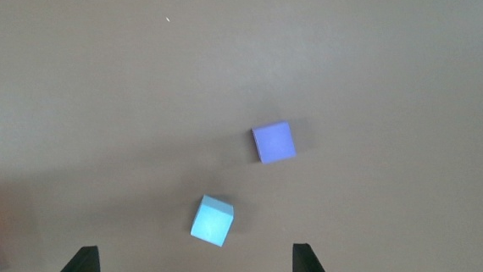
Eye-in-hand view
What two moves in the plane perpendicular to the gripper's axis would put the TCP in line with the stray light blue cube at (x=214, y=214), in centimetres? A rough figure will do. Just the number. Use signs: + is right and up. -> (1, -13)
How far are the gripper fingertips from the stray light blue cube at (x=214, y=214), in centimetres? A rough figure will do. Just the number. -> 42
